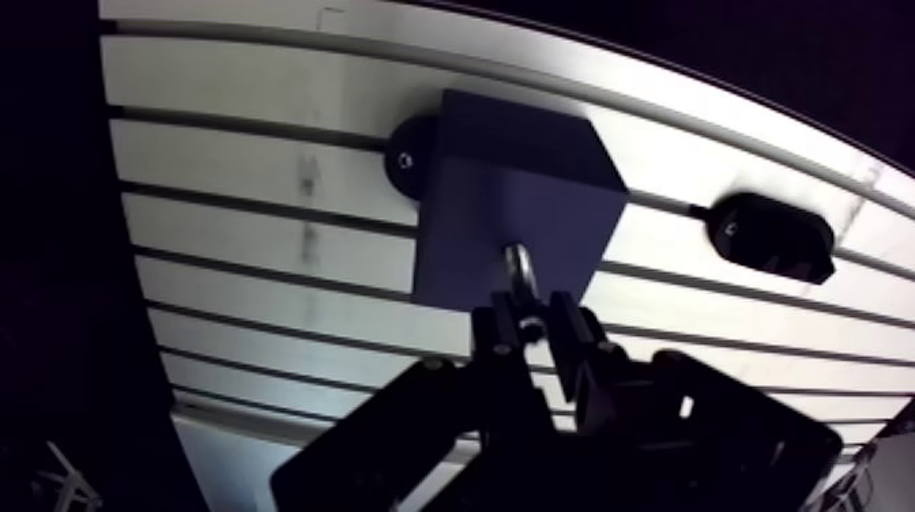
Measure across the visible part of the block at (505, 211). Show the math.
Real size ≈ 7.8 cm
Edge pixels: (420, 193), (612, 234)
Size in pixels = √((612 - 420)² + (234 - 193)²) = 196 px
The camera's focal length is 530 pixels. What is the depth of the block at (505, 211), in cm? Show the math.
Depth = focal length · real size / size in pixels = 530 · 7.8 / 196 = 21.1 cm
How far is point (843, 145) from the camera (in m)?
0.240
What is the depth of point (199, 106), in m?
0.243
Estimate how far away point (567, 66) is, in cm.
22.9
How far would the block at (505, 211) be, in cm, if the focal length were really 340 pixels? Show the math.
Depth = focal length · real size / size in pixels = 340 · 7.8 / 196 = 13.5 cm
